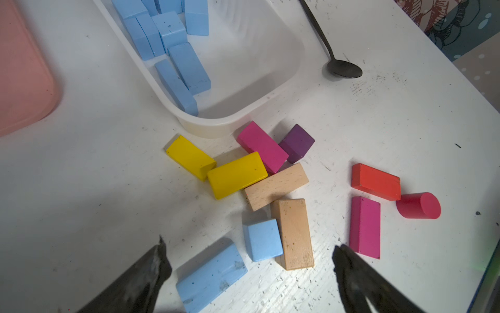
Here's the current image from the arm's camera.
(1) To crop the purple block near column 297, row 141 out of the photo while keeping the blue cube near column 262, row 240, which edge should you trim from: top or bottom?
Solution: top
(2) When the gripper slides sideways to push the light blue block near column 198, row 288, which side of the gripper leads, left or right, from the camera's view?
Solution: left
